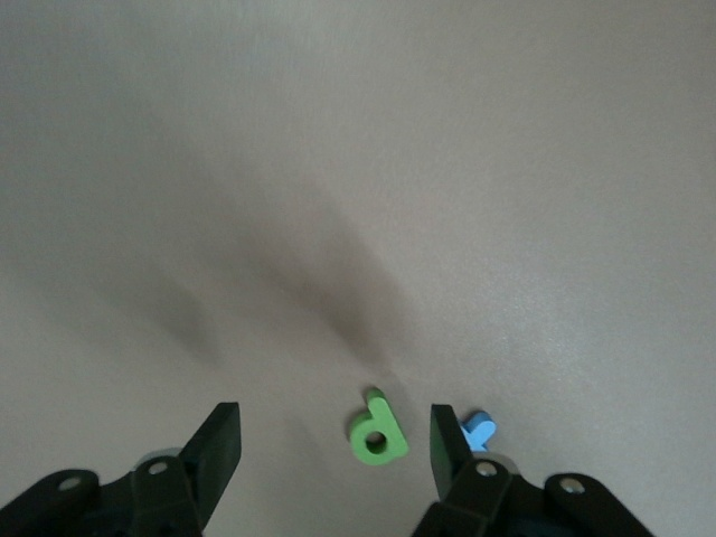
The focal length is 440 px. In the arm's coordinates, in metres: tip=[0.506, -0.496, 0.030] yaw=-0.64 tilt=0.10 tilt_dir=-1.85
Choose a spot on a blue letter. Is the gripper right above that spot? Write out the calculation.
Blue letter: pixel (479, 430)
Spot straight below the gripper: (336, 393)
Gap right in the image ≈ 0.065 m
Gap up in the image ≈ -0.017 m
Image right, in the arm's axes = (cos(yaw), sin(yaw)) = (cos(-0.64), sin(-0.64)) = (0.802, -0.597)
Image up, in the arm's axes = (-sin(yaw), cos(yaw)) = (0.597, 0.802)
Move = gap right · image right + gap up · image up = 0.065 · (0.802, -0.597) + (-0.017) · (0.597, 0.802) = (0.042, -0.052) m
New position = tip + move = (0.506, -0.496) + (0.042, -0.052) = (0.548, -0.548) m
Length of the move = √(0.042² + (-0.052)²) = 0.067 m
Lined up (within 0.02 m)? 0.067 ≥ 0.02, so no
